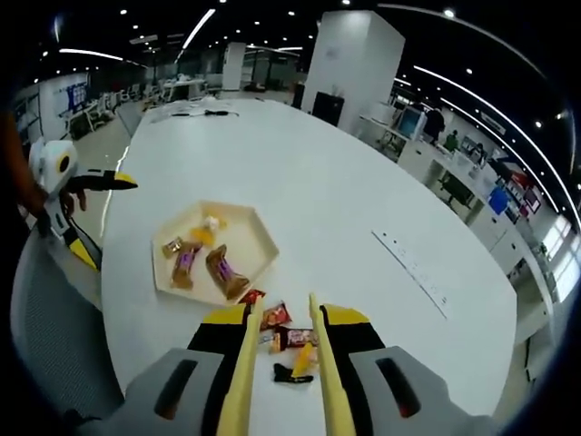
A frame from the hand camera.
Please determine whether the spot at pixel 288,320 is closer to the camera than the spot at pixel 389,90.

Yes.

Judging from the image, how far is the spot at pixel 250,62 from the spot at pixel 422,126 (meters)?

Approximately 5.522 meters.

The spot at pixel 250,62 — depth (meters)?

I'd say 4.381 meters.

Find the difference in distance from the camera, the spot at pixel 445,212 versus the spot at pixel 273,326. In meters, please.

About 0.388 meters further away.

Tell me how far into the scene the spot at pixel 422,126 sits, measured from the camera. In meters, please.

1.584 meters, roughly.

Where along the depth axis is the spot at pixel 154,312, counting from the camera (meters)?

About 0.213 meters from the camera.

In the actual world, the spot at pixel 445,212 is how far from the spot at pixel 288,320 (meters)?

roughly 0.804 meters

